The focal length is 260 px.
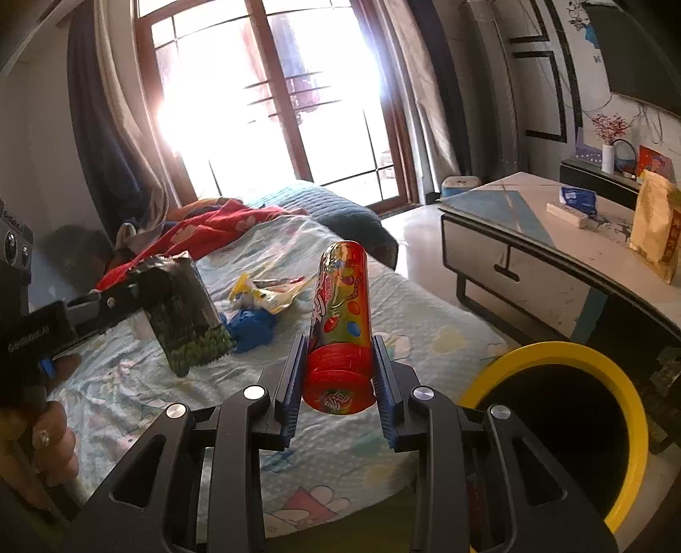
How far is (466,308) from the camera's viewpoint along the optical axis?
981mm

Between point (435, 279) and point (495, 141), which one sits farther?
point (495, 141)

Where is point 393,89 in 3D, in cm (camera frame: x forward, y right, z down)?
(152.9, 40.7, -140.2)

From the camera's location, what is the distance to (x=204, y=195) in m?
1.49

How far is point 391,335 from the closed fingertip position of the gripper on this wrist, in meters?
0.13

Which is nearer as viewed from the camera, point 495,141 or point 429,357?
point 429,357

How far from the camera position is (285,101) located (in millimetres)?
1382

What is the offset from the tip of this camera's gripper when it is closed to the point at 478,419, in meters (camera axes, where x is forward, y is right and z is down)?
(-0.062, 0.044, 0.009)

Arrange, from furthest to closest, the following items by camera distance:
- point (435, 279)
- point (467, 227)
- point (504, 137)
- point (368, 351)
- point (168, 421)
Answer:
point (504, 137) > point (435, 279) > point (467, 227) > point (368, 351) > point (168, 421)

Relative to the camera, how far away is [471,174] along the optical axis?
1760 millimetres

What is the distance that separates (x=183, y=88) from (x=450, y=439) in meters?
1.93

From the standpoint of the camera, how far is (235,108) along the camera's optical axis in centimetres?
132.6

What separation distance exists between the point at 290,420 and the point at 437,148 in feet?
6.50

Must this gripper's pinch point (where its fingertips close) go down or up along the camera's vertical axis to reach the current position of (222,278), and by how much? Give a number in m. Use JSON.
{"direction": "up", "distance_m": 0.038}

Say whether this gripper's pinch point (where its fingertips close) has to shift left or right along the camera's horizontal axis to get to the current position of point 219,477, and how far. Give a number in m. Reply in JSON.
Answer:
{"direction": "left", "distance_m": 0.028}

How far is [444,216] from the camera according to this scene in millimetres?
854

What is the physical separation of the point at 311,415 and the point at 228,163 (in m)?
1.70

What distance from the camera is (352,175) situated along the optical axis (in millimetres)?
1847

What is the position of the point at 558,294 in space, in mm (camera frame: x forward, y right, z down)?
(520, 594, 39)

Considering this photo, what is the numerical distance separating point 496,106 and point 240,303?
87.20 inches

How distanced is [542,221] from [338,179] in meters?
1.49

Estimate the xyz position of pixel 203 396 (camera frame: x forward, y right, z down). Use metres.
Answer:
(0.227, -0.141, 0.122)

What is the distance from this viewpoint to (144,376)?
0.27m

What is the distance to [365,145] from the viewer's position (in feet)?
5.80

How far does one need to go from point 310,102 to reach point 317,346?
186.7 centimetres

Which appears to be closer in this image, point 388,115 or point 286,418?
point 286,418

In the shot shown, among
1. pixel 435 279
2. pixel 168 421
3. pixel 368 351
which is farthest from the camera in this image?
pixel 435 279
